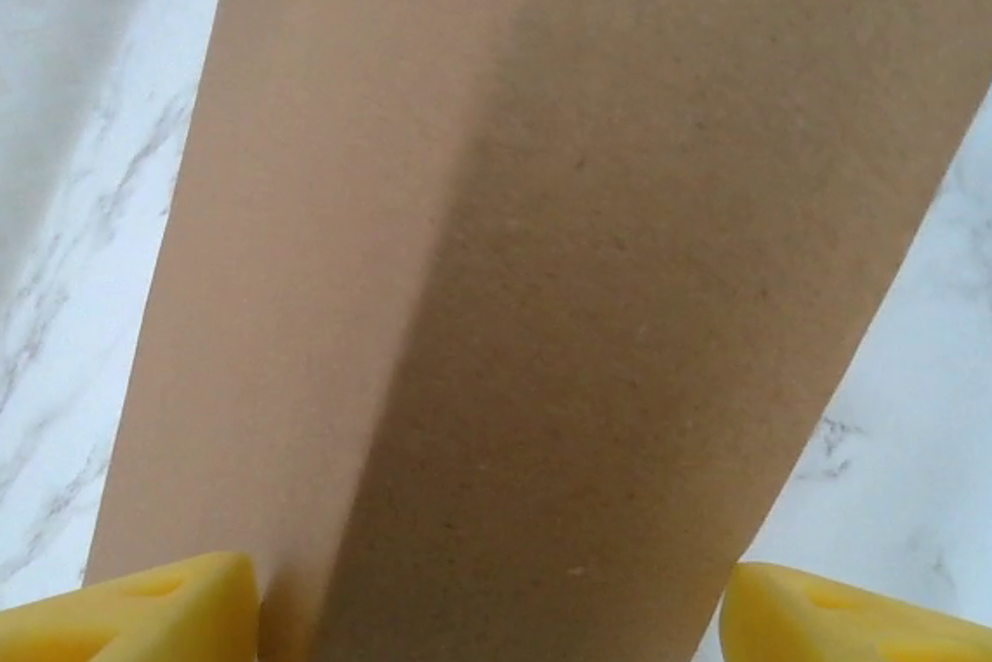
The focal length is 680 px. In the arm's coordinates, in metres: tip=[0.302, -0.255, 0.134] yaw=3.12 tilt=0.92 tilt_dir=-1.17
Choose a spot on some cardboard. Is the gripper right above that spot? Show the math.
Cardboard: pixel (534, 247)
Spot straight below the gripper: (494, 594)
Offset right in the image ≈ 0.019 m
Offset up in the image ≈ 0.036 m
Image right, in the arm's axes = (cos(yaw), sin(yaw)) = (cos(3.12), sin(3.12)) = (-1.000, 0.022)
Image up, in the arm's axes = (-sin(yaw), cos(yaw)) = (-0.022, -1.000)
Move = offset right × image right + offset up × image up = 0.019 × (-1.000, 0.022) + 0.036 × (-0.022, -1.000) = (-0.020, -0.036) m
Goal = tip + move = (0.302, -0.255) + (-0.020, -0.036) = (0.282, -0.291) m
Length of the move = √((-0.020)² + (-0.036)²) = 0.041 m
Lined up (within 0.02 m)? 0.041 ≥ 0.02, so no
